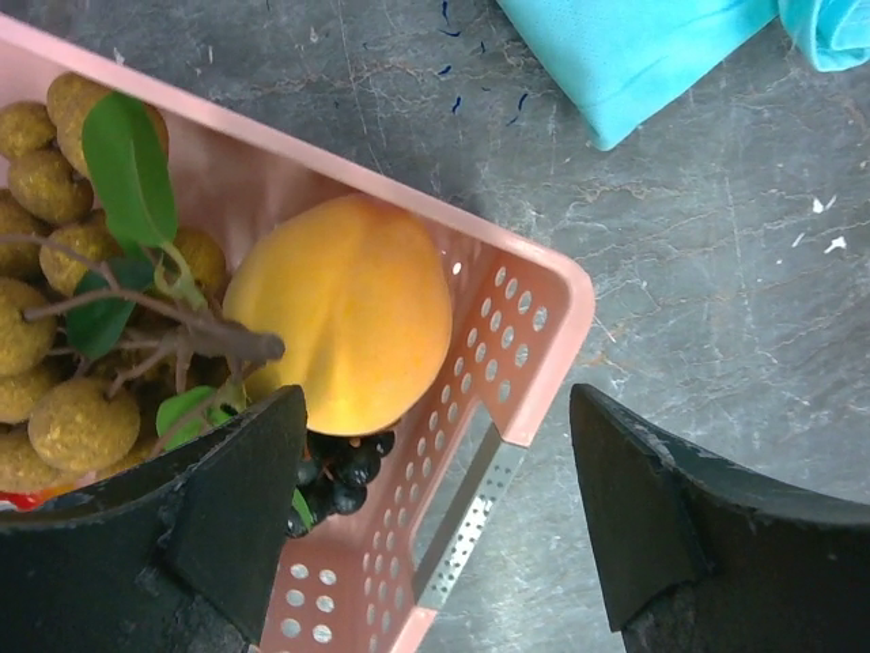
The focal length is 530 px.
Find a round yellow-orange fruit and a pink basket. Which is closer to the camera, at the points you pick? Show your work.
Round yellow-orange fruit: pixel (345, 279), depth ≈ 16.3 cm
Pink basket: pixel (351, 592), depth ≈ 26.4 cm
Compare the depths: 16.3 < 26.4
Closer to the camera: round yellow-orange fruit
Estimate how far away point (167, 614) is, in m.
0.074
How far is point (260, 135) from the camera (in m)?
0.136
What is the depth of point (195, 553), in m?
0.082
